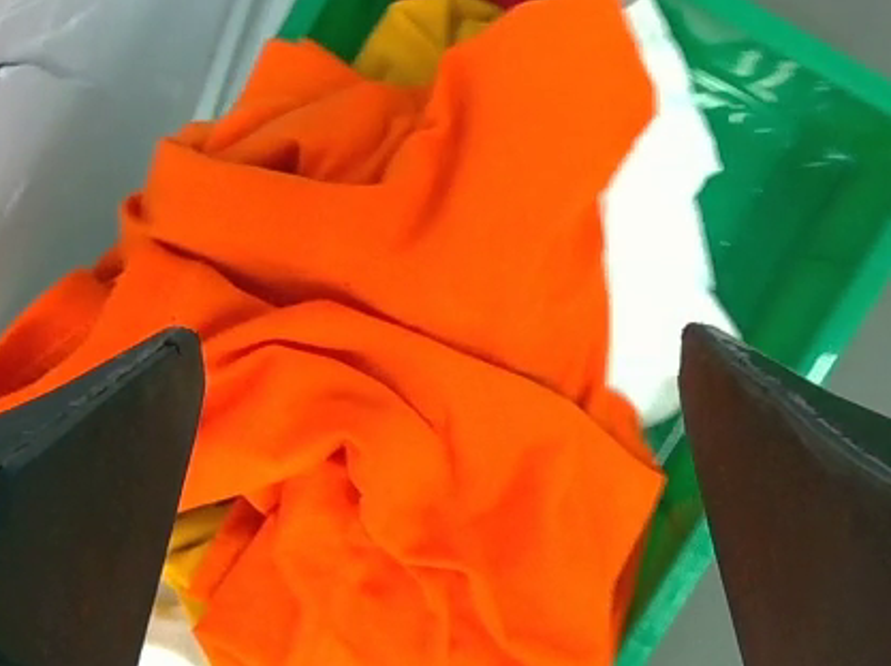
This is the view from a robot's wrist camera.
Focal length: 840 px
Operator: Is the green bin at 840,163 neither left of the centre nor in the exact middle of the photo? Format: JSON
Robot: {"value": "yes"}
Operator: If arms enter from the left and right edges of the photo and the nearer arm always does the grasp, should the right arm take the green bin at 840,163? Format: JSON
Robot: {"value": "yes"}
